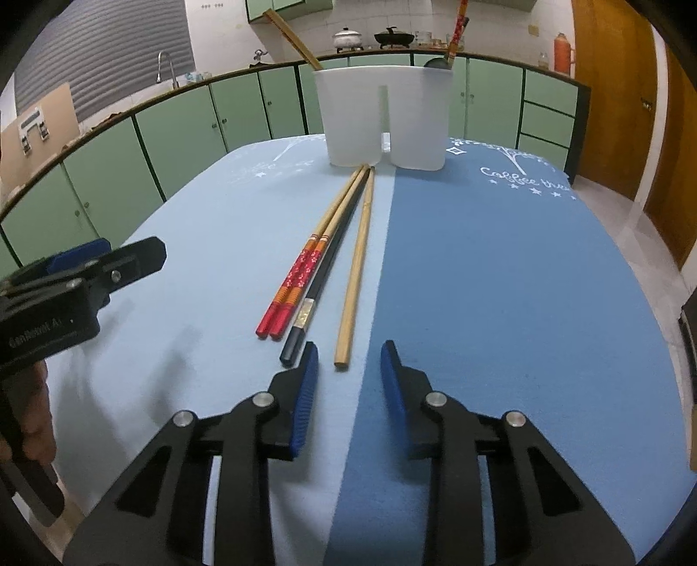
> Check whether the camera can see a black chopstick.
yes
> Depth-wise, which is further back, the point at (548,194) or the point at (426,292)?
the point at (548,194)
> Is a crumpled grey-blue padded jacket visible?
no
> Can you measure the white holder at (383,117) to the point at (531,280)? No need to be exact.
23 centimeters
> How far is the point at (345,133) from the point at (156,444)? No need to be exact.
31 centimeters
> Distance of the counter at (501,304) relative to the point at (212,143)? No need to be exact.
166 centimeters
